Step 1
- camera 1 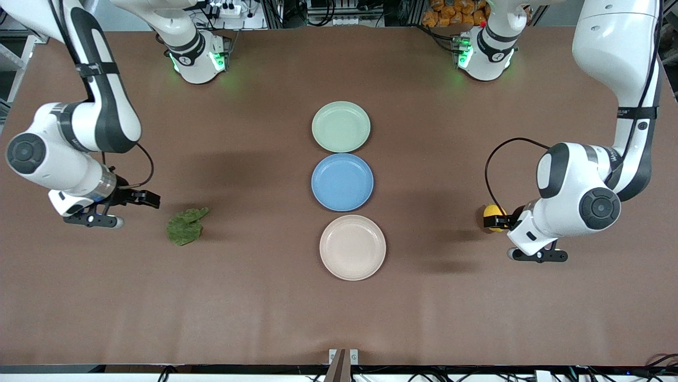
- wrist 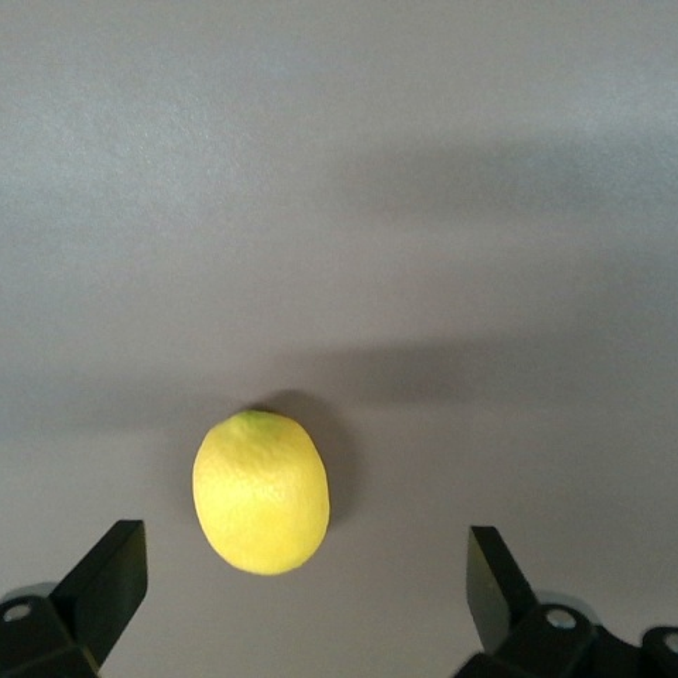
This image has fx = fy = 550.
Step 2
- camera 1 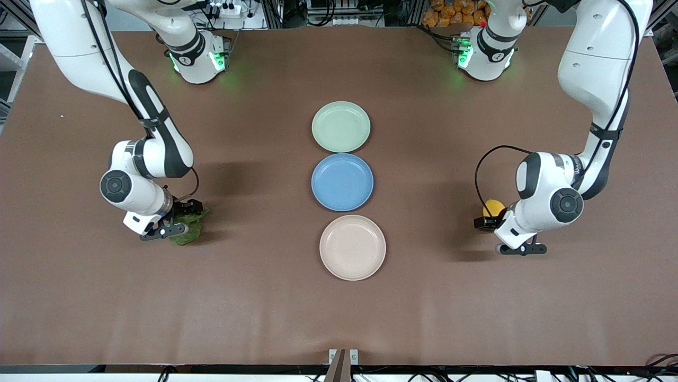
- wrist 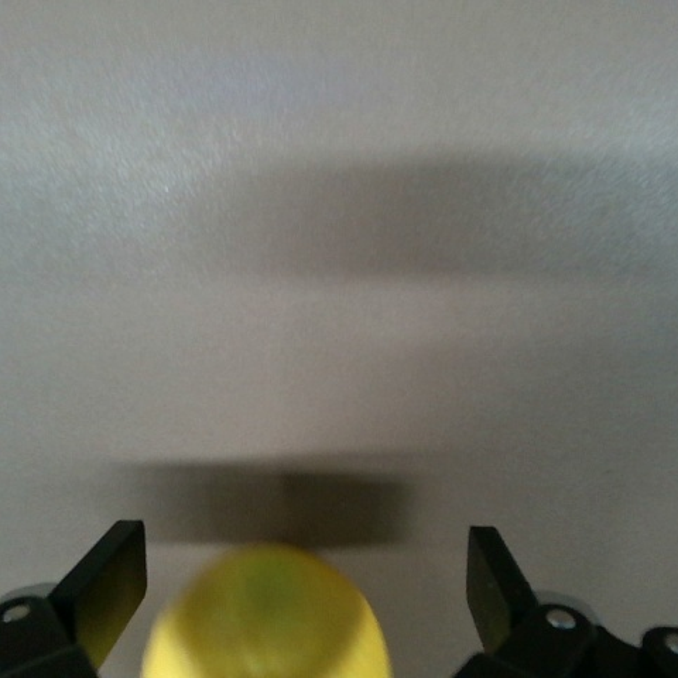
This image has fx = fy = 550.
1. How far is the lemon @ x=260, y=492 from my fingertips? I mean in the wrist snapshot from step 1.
About 7.5 cm.
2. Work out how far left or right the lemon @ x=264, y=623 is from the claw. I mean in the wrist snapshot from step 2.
Best guess: 0.8 cm to the left.
